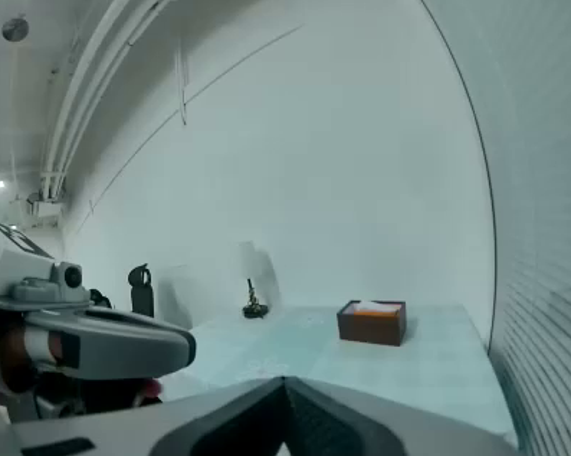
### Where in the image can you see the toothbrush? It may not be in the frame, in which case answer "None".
None

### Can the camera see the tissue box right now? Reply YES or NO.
YES.

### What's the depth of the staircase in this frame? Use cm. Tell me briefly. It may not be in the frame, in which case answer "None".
None

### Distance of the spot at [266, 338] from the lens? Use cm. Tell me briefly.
Depth: 75.2 centimetres.

